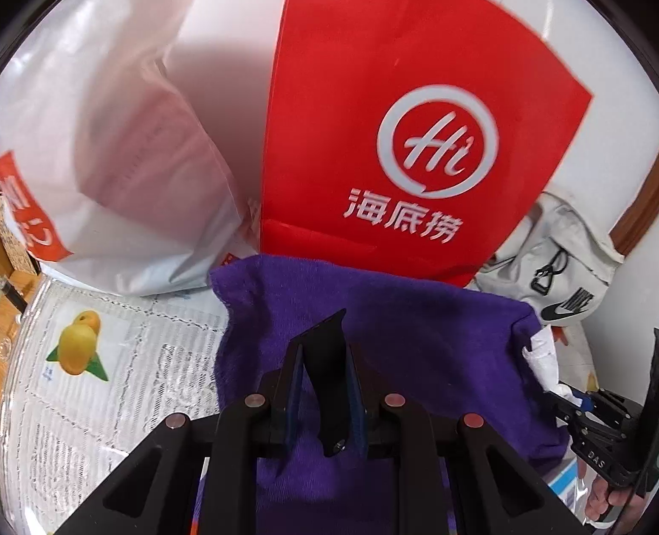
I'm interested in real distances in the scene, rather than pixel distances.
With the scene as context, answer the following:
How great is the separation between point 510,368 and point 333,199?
0.867ft

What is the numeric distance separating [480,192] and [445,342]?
144mm

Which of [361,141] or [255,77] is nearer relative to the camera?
[361,141]

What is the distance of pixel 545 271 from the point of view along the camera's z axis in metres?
0.23

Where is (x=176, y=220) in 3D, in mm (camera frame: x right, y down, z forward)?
(-102, -33, 151)

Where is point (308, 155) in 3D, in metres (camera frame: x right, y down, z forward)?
(-0.014, -0.076, 0.163)

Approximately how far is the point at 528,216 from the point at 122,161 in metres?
0.35

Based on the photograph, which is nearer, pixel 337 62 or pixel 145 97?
pixel 145 97

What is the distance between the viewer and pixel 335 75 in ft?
0.39

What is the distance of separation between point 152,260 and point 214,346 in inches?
3.24

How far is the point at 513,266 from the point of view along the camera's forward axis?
255mm

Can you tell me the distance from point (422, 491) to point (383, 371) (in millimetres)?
169

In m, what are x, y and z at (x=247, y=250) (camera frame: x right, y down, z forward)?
(-0.079, -0.017, 0.242)

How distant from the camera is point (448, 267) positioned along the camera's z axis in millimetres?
233

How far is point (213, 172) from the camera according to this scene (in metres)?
0.17

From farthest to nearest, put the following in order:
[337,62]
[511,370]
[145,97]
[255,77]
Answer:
[511,370]
[255,77]
[337,62]
[145,97]

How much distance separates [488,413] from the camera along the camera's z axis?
0.618 ft

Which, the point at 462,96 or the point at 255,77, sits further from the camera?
the point at 255,77

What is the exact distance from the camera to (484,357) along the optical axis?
0.23 metres

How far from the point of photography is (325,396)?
12.0 centimetres

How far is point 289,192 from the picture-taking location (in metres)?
0.19

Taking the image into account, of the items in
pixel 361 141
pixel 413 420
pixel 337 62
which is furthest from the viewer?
pixel 361 141

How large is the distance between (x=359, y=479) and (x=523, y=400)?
21.3 cm
